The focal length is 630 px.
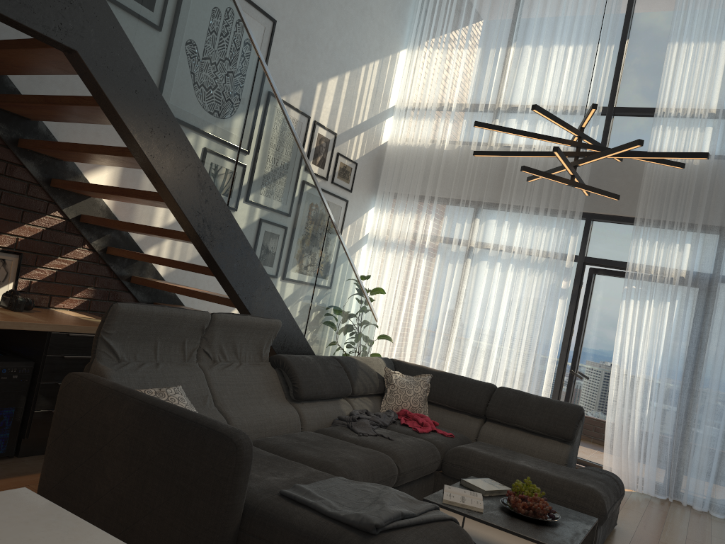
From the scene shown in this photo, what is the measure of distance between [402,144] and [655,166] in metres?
2.68

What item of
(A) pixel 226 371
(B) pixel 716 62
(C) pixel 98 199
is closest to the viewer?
(A) pixel 226 371

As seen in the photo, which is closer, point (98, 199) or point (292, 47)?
point (98, 199)

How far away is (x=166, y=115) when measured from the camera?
3101mm

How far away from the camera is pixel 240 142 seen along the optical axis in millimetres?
3657

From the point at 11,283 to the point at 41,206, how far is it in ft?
1.65

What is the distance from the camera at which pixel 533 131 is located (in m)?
6.46

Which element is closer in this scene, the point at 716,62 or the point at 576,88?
the point at 716,62

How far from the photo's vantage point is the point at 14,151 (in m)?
3.68

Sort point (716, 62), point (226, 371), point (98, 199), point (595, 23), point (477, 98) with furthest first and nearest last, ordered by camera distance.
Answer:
point (477, 98) > point (595, 23) > point (716, 62) > point (98, 199) > point (226, 371)

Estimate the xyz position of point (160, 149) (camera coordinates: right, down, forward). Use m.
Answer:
(-1.00, -0.61, 3.10)

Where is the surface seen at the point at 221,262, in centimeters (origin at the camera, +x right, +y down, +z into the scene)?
(-81, -5, 360)

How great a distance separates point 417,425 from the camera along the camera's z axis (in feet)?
14.2

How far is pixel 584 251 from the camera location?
6.28 metres

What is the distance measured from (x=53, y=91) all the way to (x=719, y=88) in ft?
18.2

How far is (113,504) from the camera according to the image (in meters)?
2.50

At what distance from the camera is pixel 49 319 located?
11.7 ft

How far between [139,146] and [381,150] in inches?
182

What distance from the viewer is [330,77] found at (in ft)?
20.5

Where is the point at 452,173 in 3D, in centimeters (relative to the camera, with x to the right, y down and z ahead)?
(98, -108, 687)

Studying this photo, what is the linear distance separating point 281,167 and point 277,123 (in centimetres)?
27

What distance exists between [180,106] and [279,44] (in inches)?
102

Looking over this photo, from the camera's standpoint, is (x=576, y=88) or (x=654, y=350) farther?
(x=576, y=88)
